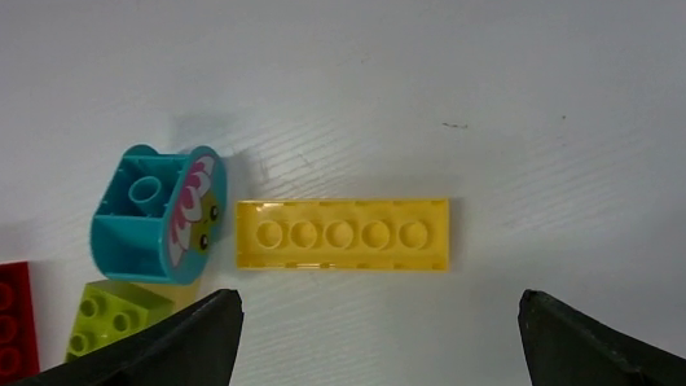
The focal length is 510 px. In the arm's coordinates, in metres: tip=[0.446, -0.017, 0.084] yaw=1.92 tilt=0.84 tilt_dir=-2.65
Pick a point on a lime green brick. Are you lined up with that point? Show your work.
Lime green brick: pixel (115, 310)
Spot straight below the gripper: (405, 274)
Gap right in the picture ≈ -0.116 m
Gap up in the picture ≈ -0.013 m
Picture right, in the arm's axes = (cos(yaw), sin(yaw)) = (cos(1.92), sin(1.92)) = (-0.342, 0.940)
Picture up, in the arm's axes = (-sin(yaw), cos(yaw)) = (-0.940, -0.342)
Move = gap right · picture right + gap up · picture up = -0.116 · (-0.342, 0.940) + (-0.013) · (-0.940, -0.342) = (0.052, -0.105) m
Target = tip + move = (0.446, -0.017) + (0.052, -0.105) = (0.498, -0.122) m
Distance to move = √(0.052² + (-0.105)²) = 0.117 m
Lined up (within 0.02 m)? 0.117 ≥ 0.02, so no
